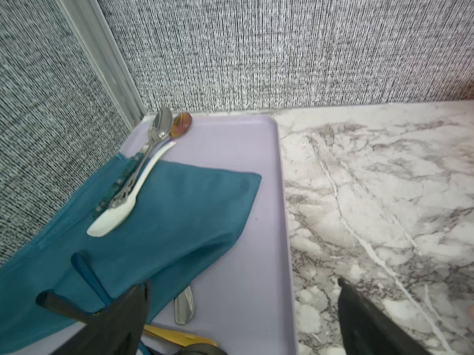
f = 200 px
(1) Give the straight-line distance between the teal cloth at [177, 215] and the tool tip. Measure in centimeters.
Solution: 17 centimetres
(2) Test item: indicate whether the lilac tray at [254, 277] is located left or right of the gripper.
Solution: Right
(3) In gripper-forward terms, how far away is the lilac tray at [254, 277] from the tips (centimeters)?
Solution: 8 centimetres
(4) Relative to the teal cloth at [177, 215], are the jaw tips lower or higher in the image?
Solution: Lower
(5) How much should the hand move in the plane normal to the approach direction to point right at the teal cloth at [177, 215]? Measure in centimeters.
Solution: Left by 7 centimetres / down by 6 centimetres
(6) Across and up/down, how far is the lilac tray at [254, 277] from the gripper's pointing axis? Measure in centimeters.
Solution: Right by 2 centimetres / down by 9 centimetres
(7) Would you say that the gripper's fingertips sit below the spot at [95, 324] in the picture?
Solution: No
